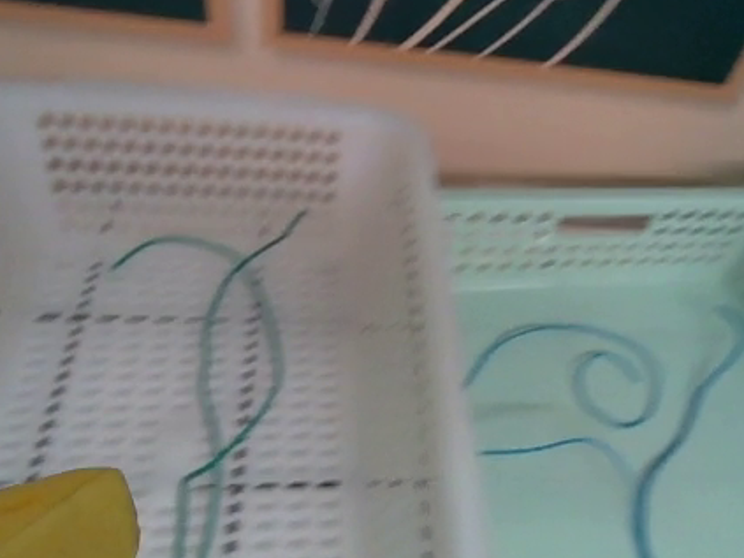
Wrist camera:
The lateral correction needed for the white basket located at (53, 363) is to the left.
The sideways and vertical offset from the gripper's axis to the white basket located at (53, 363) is 0.23 metres to the left and 0.15 metres down.
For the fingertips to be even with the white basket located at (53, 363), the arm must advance 0.24 metres.
